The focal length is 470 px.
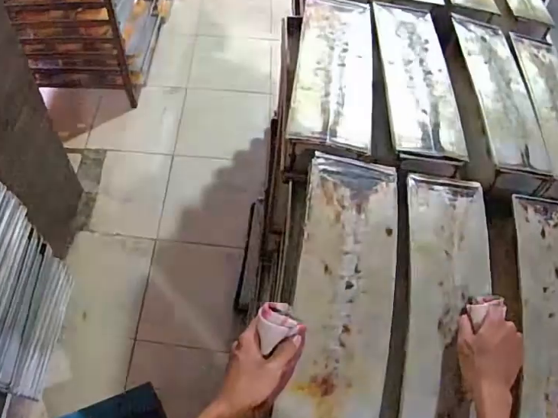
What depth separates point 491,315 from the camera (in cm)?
59.3

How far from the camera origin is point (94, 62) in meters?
1.937

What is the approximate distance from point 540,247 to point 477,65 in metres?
0.408

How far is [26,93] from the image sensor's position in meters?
1.146

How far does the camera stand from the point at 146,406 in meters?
1.383

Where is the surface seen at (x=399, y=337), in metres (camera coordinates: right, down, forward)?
(0.173, 0.173, 0.615)

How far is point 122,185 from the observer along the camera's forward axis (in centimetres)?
185.9

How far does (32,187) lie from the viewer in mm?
1289

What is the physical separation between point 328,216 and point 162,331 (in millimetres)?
1039

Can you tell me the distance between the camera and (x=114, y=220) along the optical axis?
1750 mm

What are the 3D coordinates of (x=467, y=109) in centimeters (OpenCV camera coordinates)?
(37.1, -17.8, 83.7)

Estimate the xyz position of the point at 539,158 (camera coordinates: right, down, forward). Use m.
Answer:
(0.506, -0.084, 0.789)

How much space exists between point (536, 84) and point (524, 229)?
14.20 inches

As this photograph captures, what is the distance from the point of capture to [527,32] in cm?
99.2

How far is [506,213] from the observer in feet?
2.457
